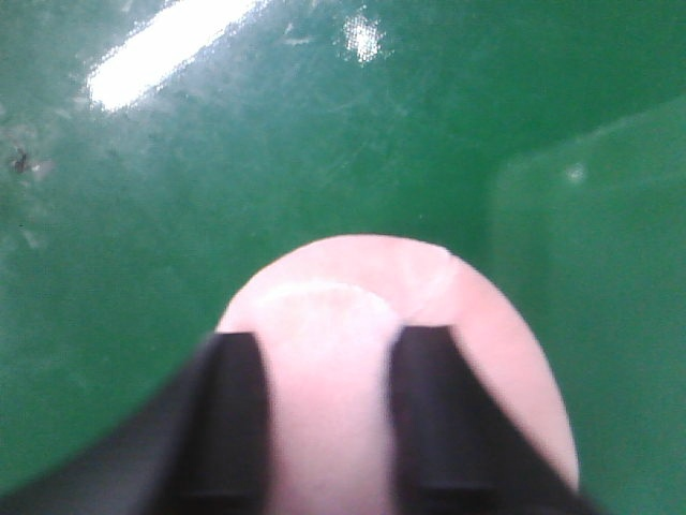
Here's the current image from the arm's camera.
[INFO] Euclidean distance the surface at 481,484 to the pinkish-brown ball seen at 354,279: 60 millimetres
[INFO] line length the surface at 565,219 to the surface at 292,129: 87 millimetres
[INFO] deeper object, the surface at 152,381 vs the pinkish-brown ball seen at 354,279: the surface at 152,381
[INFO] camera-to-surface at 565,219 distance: 161 millimetres
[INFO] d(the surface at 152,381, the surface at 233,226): 55 millimetres
